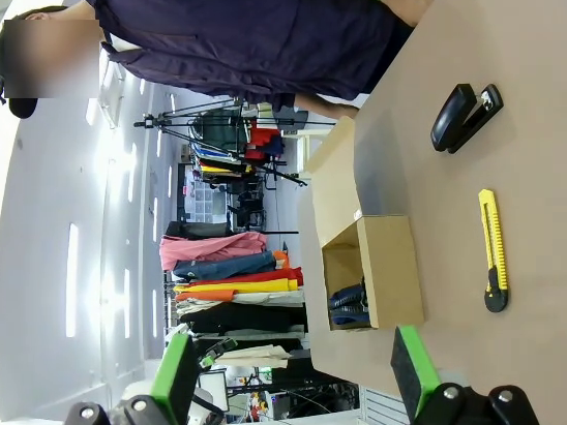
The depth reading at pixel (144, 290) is 5.35 m.
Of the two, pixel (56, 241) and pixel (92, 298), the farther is pixel (92, 298).
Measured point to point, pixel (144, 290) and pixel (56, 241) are 2.54 m apart.
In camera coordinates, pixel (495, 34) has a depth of 0.37 m.
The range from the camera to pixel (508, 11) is 0.34 m.
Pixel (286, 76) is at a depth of 0.76 m.
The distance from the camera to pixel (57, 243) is 3.01 m.
